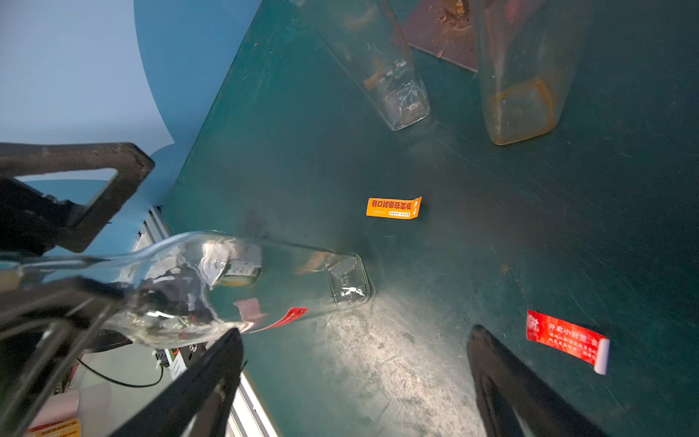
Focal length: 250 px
For the fingertips to be even with the red label near (x=287, y=317), the arm must advance 0.056 m.
The red label near (x=287, y=317) lies to the gripper's left.
